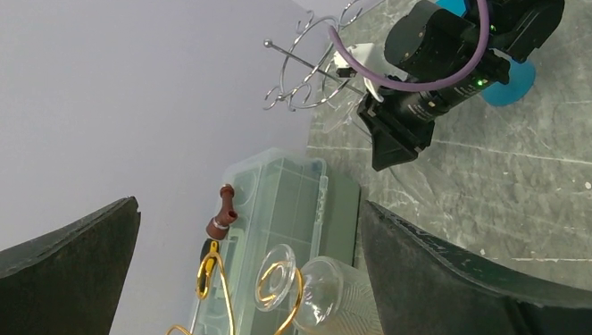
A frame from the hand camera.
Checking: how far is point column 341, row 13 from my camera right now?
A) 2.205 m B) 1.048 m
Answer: B) 1.048 m
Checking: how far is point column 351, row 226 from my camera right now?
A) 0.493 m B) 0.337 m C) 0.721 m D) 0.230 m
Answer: C) 0.721 m
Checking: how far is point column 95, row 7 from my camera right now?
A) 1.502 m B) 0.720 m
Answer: B) 0.720 m
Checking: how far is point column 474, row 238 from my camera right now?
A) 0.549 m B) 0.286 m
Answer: A) 0.549 m
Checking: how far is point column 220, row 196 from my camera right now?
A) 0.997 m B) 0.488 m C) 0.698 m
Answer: C) 0.698 m
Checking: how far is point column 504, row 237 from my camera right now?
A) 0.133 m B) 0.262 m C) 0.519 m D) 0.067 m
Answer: C) 0.519 m
